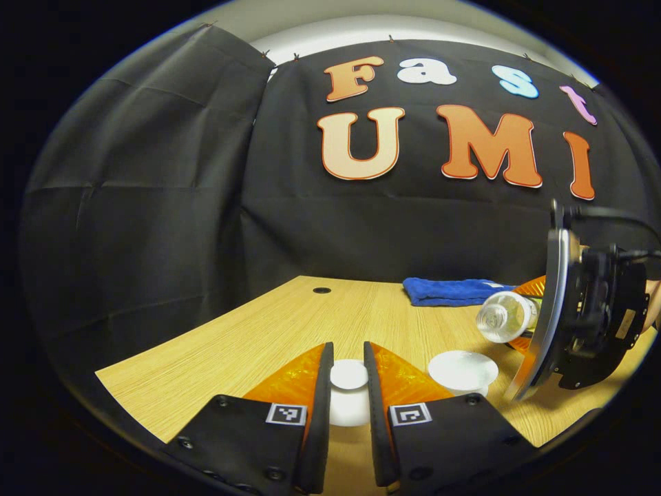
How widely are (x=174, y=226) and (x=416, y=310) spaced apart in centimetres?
73.8

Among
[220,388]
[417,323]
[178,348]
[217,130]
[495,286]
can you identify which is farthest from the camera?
[217,130]

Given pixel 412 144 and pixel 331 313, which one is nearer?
pixel 331 313

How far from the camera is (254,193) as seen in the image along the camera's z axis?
0.81 m

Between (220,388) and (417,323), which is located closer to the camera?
(220,388)

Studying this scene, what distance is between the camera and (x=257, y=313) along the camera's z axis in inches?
18.32

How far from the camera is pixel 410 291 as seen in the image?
56.8 cm

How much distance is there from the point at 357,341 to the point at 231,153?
0.83 metres

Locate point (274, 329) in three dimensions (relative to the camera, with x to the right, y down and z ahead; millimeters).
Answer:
(-111, 179, 392)

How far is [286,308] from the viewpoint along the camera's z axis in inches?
20.10

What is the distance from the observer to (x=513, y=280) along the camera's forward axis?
553 millimetres

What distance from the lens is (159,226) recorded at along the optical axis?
1.670 ft

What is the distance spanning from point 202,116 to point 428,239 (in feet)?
3.04

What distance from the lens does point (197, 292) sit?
0.64 meters

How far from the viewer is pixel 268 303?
0.54 meters

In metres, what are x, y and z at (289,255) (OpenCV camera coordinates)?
(-0.153, 0.033, 0.810)

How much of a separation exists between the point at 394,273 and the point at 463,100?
2.521ft
